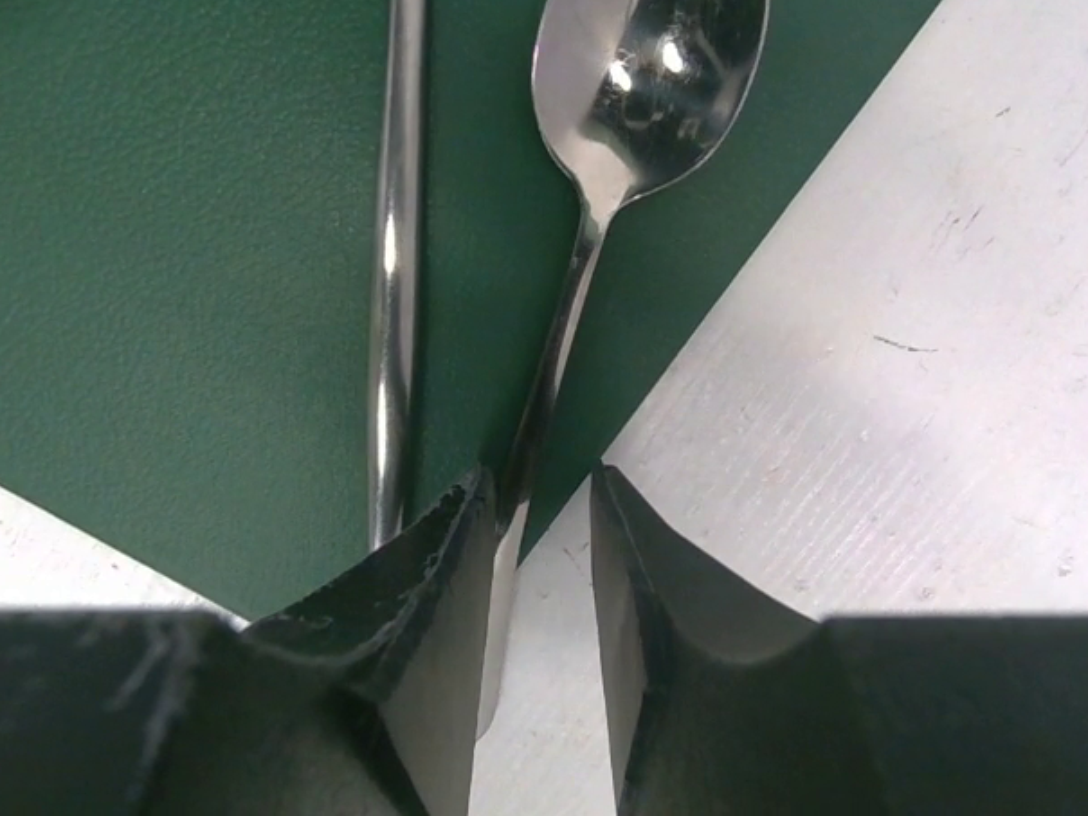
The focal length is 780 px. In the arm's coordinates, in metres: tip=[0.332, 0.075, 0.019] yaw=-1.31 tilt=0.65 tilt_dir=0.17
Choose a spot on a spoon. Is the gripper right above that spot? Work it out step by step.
Spoon: at (654, 18)
Spot straight below the gripper: (539, 473)
Gap right in the image ≈ 0.019 m
Gap up in the image ≈ 0.082 m
Image right, in the arm's axes = (cos(yaw), sin(yaw)) = (cos(-1.31), sin(-1.31)) = (0.258, -0.966)
Image up, in the arm's axes = (-sin(yaw), cos(yaw)) = (0.966, 0.258)
Move = gap right · image right + gap up · image up = 0.019 · (0.258, -0.966) + 0.082 · (0.966, 0.258) = (0.084, 0.003) m
Target = tip + move = (0.332, 0.075) + (0.084, 0.003) = (0.416, 0.078) m
Distance to move = √(0.084² + 0.003²) = 0.084 m
Lined up (within 0.02 m)? 0.084 ≥ 0.02, so no
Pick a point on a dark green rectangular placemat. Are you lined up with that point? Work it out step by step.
Dark green rectangular placemat: at (81, 123)
Spot straight below the gripper: (539, 473)
Gap right in the image ≈ -0.079 m
Gap up in the image ≈ 0.066 m
Image right, in the arm's axes = (cos(yaw), sin(yaw)) = (cos(-1.31), sin(-1.31)) = (0.258, -0.966)
Image up, in the arm's axes = (-sin(yaw), cos(yaw)) = (0.966, 0.258)
Move = gap right · image right + gap up · image up = -0.079 · (0.258, -0.966) + 0.066 · (0.966, 0.258) = (0.043, 0.093) m
Target = tip + move = (0.332, 0.075) + (0.043, 0.093) = (0.375, 0.168) m
Distance to move = √(0.043² + 0.093²) = 0.102 m
Lined up (within 0.02 m)? 0.102 ≥ 0.02, so no
